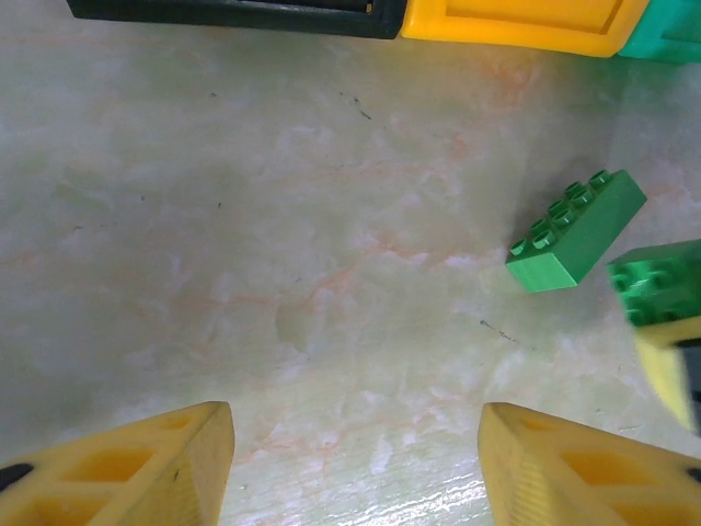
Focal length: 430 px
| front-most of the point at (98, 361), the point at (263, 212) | The point at (98, 361). |
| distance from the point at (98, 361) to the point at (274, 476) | 77 mm. |
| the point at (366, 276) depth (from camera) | 187 mm. |
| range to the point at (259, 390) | 166 mm. |
